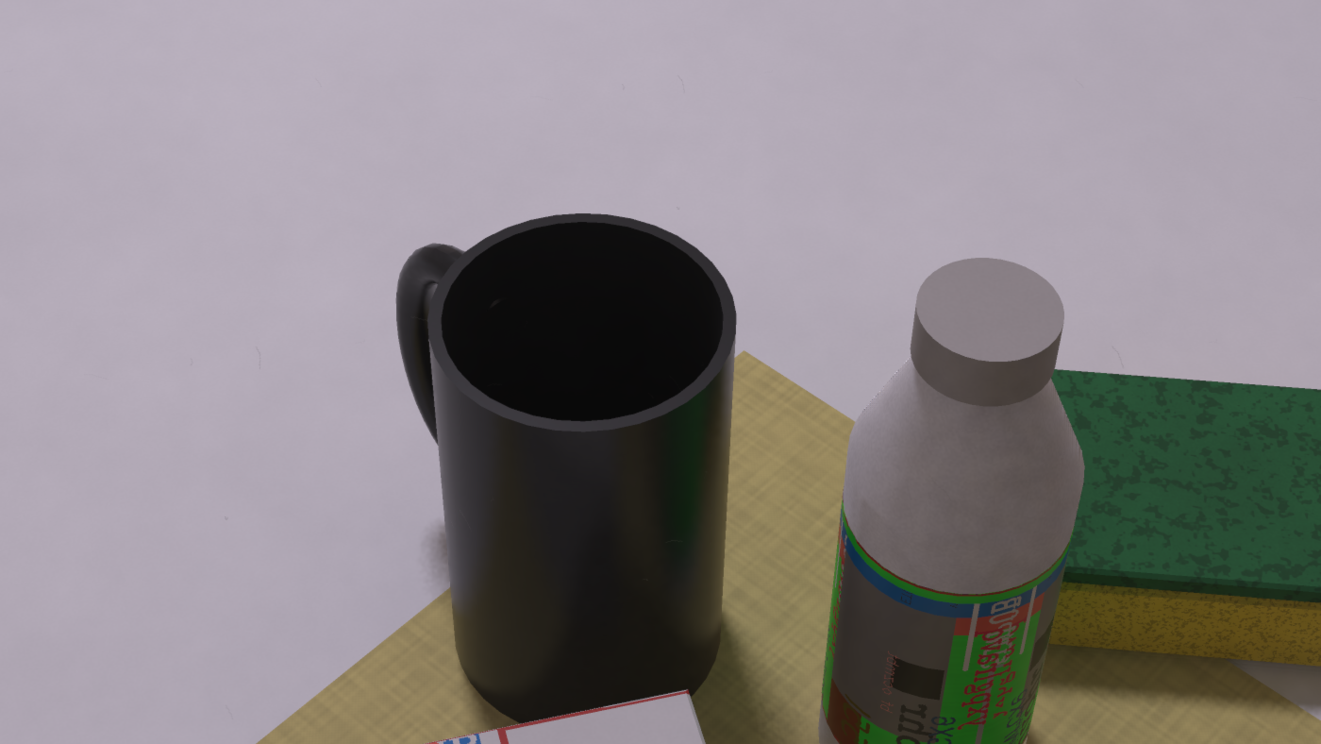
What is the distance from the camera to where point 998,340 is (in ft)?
1.508

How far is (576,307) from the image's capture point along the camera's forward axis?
556 millimetres

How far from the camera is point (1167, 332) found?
674 mm

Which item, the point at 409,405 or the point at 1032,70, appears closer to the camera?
the point at 409,405

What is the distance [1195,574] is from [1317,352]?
0.128 metres

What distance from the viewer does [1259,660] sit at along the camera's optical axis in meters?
0.588

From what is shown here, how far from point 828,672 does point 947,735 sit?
34 mm

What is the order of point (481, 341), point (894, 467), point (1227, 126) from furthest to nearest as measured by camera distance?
point (1227, 126), point (481, 341), point (894, 467)

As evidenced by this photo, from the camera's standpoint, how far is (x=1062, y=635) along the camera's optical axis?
0.589 meters

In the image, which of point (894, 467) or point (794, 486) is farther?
point (794, 486)

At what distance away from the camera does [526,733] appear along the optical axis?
496 mm

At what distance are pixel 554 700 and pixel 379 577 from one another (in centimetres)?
7.1

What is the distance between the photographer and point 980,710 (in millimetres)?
524

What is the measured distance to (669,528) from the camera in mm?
524

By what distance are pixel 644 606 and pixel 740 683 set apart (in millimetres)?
56

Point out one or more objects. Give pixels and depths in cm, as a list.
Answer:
- bottle (955, 521): 47.9 cm

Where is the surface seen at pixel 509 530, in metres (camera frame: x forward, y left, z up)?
(0.521, 0.034, -0.036)

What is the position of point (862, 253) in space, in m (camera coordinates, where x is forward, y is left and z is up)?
(0.696, -0.061, 0.036)
